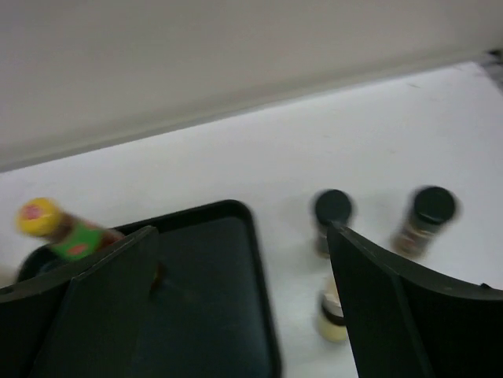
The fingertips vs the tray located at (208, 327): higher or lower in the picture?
Higher.
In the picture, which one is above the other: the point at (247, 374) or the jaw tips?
The jaw tips.
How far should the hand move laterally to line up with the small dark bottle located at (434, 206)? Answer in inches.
Right 6.7 inches.
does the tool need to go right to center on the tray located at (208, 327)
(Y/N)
N.
